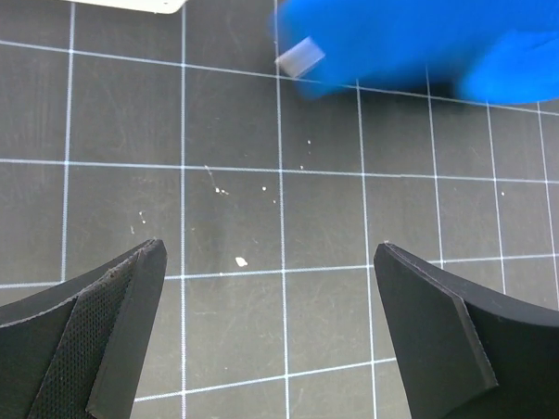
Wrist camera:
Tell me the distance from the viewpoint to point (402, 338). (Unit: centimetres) 12cm
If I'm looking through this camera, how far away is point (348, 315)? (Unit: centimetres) 41cm
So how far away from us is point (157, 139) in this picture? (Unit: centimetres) 36cm
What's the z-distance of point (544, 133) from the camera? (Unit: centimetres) 55cm
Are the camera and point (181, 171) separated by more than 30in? no
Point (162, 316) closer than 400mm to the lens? yes
